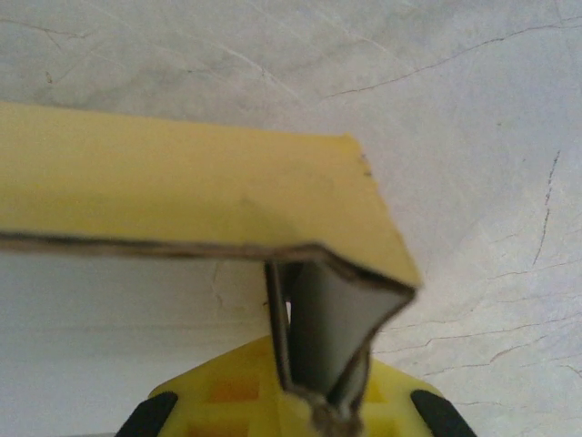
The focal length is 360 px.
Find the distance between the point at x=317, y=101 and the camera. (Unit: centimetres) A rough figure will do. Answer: About 11cm
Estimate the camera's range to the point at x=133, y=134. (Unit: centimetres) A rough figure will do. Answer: About 10cm
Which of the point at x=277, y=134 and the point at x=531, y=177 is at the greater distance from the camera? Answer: The point at x=531, y=177
